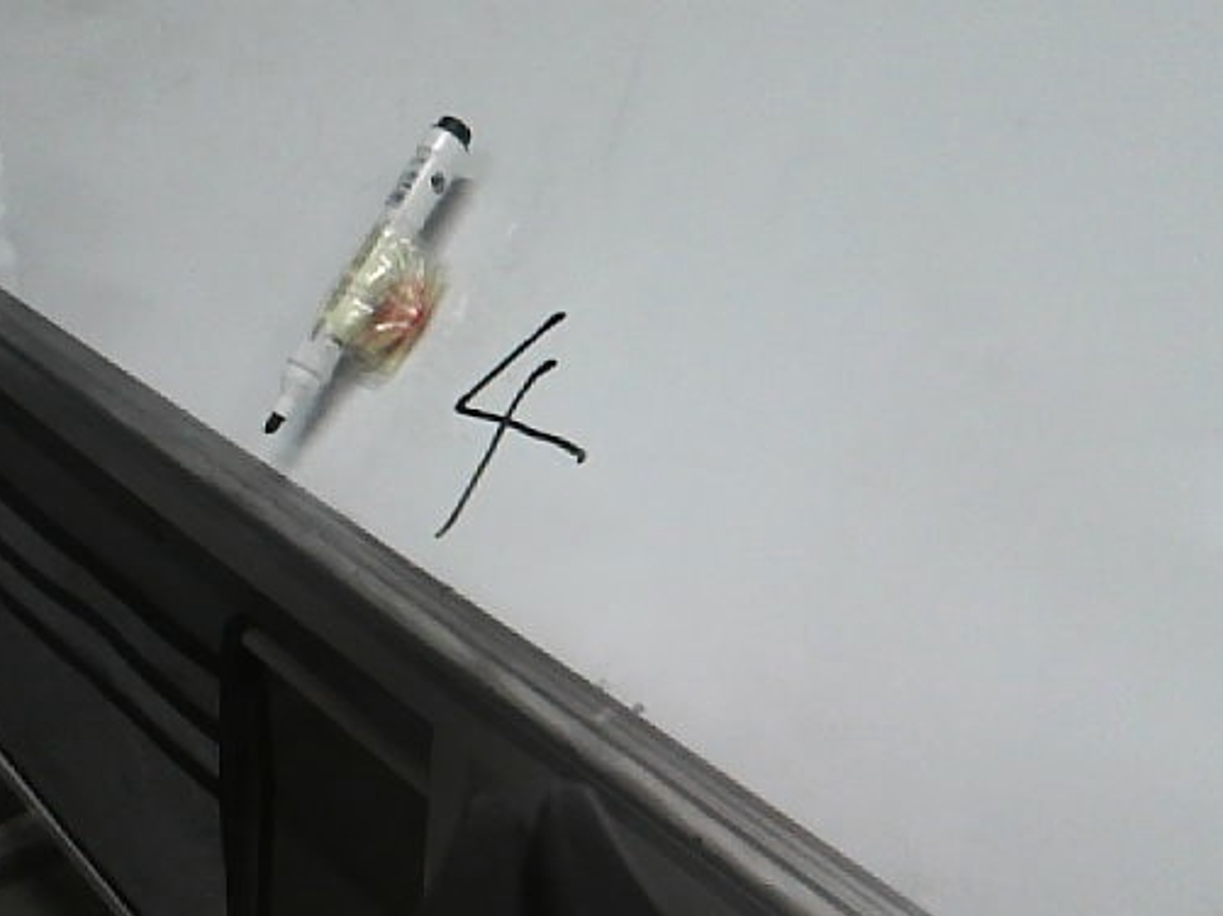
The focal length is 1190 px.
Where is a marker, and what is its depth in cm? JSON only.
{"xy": [425, 181], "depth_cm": 42.7}
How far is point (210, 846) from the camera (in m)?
0.64
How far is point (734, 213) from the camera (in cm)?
38.1
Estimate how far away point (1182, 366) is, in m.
0.29
